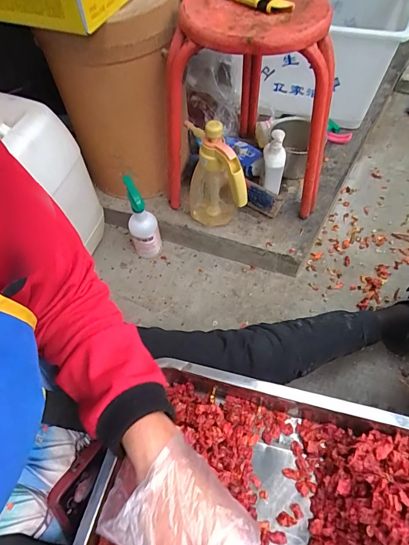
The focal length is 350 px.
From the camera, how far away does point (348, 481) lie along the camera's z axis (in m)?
0.36

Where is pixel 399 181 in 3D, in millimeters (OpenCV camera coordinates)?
(646, -299, 1173)

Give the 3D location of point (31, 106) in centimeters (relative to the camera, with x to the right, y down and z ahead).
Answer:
(-33.2, -32.0, 68.2)

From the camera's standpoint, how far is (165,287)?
94.5 centimetres

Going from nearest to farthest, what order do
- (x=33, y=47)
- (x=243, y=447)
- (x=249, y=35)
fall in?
(x=243, y=447) < (x=249, y=35) < (x=33, y=47)

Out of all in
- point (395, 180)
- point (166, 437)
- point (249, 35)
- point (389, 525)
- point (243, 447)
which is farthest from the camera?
point (395, 180)

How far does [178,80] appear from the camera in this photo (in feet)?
2.35

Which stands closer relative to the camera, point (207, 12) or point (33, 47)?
point (207, 12)

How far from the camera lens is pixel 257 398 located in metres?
0.43

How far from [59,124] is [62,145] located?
0.04m

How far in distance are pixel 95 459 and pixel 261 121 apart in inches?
37.15

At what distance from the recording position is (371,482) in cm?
34.8

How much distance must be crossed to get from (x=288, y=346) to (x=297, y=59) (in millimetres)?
716

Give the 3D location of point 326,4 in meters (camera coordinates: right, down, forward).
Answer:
(0.194, -0.427, 0.565)

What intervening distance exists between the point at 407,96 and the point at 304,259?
1.03 meters

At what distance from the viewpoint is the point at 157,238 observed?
3.053 feet

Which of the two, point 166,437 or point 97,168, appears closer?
point 166,437

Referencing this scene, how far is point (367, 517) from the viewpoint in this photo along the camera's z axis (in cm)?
33.5

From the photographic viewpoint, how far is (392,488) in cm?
34.1

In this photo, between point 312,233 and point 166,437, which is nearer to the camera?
point 166,437

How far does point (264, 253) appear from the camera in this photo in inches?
35.80

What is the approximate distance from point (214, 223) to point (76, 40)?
18.95 inches

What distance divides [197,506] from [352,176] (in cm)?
109.1
